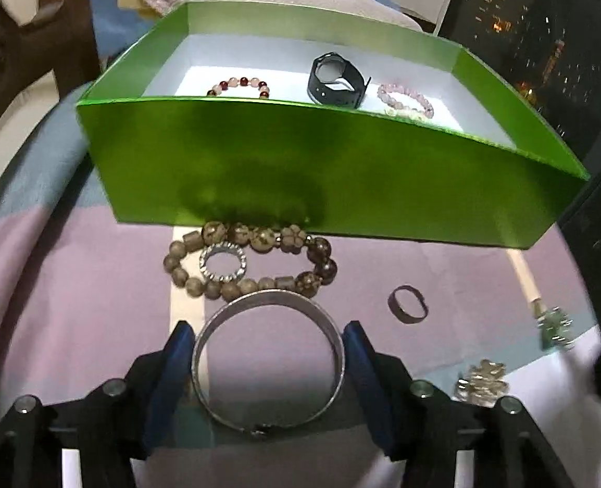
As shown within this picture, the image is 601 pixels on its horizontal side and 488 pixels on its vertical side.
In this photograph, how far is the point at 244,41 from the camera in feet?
0.81

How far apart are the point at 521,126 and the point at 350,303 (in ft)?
0.64

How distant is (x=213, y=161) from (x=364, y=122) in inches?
2.36

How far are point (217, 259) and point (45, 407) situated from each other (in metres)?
0.10

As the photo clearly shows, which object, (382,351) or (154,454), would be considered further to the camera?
(382,351)

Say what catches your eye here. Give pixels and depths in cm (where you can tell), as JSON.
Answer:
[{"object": "silver bangle", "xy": [267, 362]}, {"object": "brown bead bracelet", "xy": [251, 260]}, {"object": "green box", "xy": [319, 174], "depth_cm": 13.0}, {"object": "small sparkly ring", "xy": [223, 263]}]

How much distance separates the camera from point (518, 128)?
19.4 cm

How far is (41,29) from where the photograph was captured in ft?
0.36

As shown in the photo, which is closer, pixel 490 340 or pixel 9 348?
pixel 9 348

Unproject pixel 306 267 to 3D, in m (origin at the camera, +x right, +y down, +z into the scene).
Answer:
(0.003, 0.011, 0.150)

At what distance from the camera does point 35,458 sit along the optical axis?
3.9cm

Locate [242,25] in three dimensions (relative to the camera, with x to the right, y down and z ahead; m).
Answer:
(-0.046, -0.194, 0.233)

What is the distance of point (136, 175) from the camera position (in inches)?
4.82

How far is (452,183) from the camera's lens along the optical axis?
0.444 feet

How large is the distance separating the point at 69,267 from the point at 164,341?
6.2cm

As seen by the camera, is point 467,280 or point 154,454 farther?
point 467,280

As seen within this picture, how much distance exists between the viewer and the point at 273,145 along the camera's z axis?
0.382ft

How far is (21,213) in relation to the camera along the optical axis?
0.358ft
